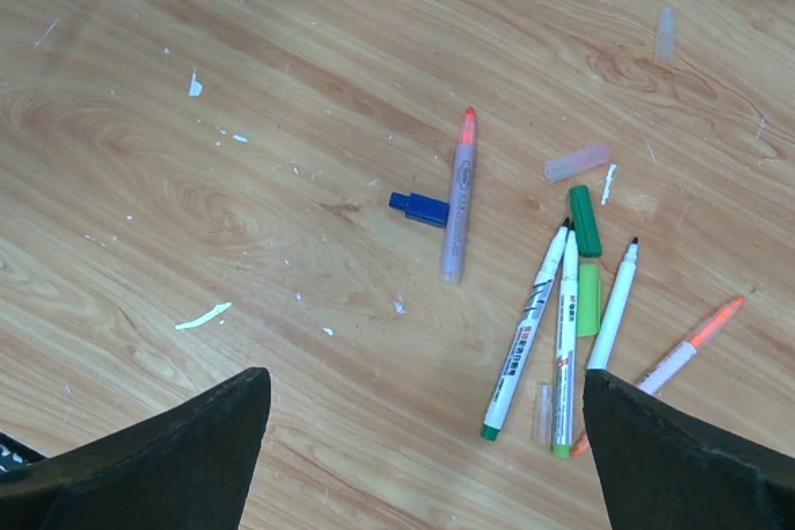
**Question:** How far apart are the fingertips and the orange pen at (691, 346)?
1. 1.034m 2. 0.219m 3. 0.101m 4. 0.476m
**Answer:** 2. 0.219m

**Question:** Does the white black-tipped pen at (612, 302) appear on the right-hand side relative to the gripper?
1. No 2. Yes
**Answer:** 2. Yes

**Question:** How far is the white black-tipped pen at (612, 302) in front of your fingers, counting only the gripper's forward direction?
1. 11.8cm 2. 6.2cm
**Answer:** 1. 11.8cm

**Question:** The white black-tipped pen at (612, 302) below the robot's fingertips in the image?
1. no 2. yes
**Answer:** 1. no

